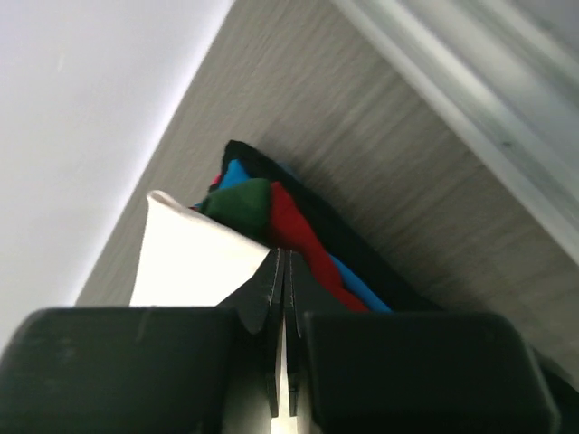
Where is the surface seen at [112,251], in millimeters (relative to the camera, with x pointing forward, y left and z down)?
(468, 237, 47)

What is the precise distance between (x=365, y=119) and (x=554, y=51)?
0.10 metres

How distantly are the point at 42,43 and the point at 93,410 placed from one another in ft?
1.01

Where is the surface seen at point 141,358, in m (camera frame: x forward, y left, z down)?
(0.032, 0.013, 0.013)

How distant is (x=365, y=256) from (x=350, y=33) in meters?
0.15

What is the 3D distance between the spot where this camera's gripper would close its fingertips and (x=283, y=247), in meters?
0.03

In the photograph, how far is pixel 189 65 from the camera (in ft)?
1.07

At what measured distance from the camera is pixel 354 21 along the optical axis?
0.748ft

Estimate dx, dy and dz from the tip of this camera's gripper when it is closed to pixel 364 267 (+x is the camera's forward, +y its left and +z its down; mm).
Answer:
(28, -40, 7)

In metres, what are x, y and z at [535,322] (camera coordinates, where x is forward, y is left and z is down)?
(0.184, -0.128, 0.056)

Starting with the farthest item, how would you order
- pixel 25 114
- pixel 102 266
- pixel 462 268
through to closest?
pixel 102 266
pixel 25 114
pixel 462 268

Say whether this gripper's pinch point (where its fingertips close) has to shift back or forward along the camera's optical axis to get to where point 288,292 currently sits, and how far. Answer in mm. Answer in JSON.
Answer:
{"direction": "back", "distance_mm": 53}

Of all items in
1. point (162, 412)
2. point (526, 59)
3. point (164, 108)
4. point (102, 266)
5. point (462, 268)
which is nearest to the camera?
point (162, 412)

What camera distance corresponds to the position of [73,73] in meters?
0.28

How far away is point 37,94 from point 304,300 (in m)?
0.30

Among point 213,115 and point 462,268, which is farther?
point 213,115

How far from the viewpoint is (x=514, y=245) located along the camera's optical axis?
186mm

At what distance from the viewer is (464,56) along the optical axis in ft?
0.64

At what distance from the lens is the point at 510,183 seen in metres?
0.19

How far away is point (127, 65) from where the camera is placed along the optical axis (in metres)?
0.30

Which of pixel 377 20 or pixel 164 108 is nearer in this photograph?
pixel 377 20

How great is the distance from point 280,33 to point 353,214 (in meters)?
0.15

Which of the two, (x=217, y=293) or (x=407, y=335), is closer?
(x=407, y=335)

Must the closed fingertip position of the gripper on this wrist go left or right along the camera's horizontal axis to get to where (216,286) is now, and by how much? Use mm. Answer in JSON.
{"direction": "left", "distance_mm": 35}

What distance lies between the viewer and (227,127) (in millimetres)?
309

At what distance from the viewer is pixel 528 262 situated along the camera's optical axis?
7.21 inches

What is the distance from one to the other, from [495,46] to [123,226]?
42.2 centimetres
